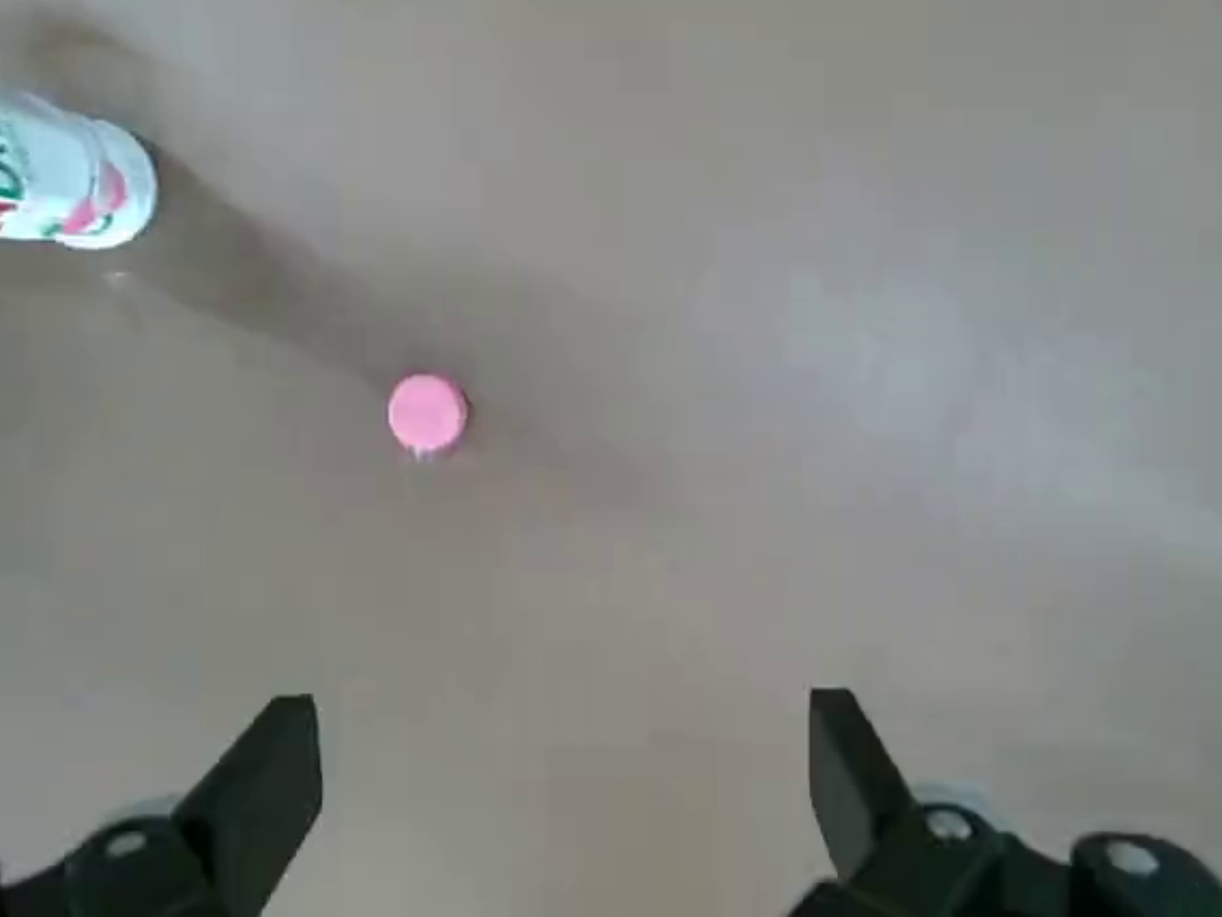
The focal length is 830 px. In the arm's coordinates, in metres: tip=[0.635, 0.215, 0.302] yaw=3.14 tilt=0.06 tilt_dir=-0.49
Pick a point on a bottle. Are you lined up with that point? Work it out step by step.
Bottle: pixel (20, 170)
Where the gripper would land: (632, 461)
Error right in the picture ≈ -0.253 m
Error up in the picture ≈ 0.138 m
Picture right, in the arm's axes = (cos(yaw), sin(yaw)) = (cos(3.14), sin(3.14)) = (-1.000, 0.002)
Picture up, in the arm's axes = (-sin(yaw), cos(yaw)) = (-0.002, -1.000)
Move = error right × picture right + error up × picture up = -0.253 × (-1.000, 0.002) + 0.138 × (-0.002, -1.000) = (0.253, -0.139) m
New position = tip + move = (0.635, 0.215) + (0.253, -0.139) = (0.888, 0.076) m
Length of the move = √(0.253² + (-0.139)²) = 0.289 m
Lined up (within 0.02 m)? 0.289 ≥ 0.02, so no
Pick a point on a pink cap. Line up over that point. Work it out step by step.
Pink cap: pixel (430, 411)
Where the gripper would land: (632, 461)
Error right in the picture ≈ -0.104 m
Error up in the picture ≈ 0.028 m
Picture right, in the arm's axes = (cos(yaw), sin(yaw)) = (cos(3.14), sin(3.14)) = (-1.000, 0.002)
Picture up, in the arm's axes = (-sin(yaw), cos(yaw)) = (-0.002, -1.000)
Move = error right × picture right + error up × picture up = -0.104 × (-1.000, 0.002) + 0.028 × (-0.002, -1.000) = (0.104, -0.028) m
New position = tip + move = (0.635, 0.215) + (0.104, -0.028) = (0.739, 0.187) m
Length of the move = √(0.104² + (-0.028)²) = 0.108 m
Already lined up (within 0.02 m)? 0.108 ≥ 0.02, so no
